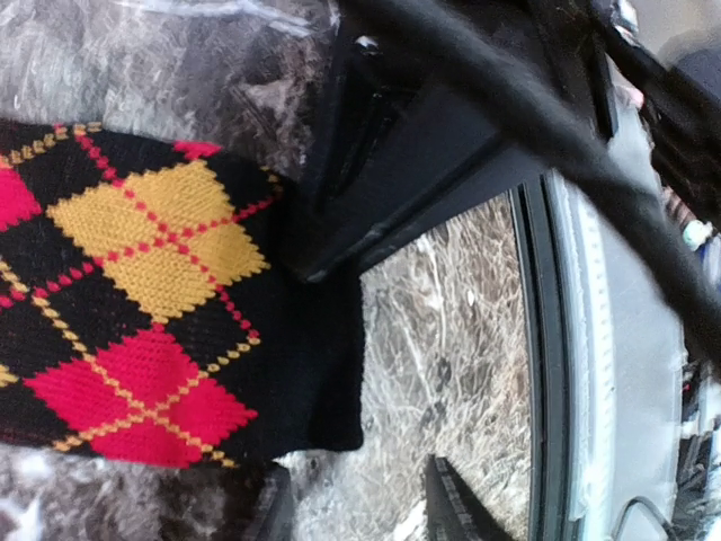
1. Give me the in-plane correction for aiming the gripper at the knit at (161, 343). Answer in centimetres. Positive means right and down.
[-4.6, -3.9]
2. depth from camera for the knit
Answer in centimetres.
8.1
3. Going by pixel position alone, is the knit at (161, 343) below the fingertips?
no
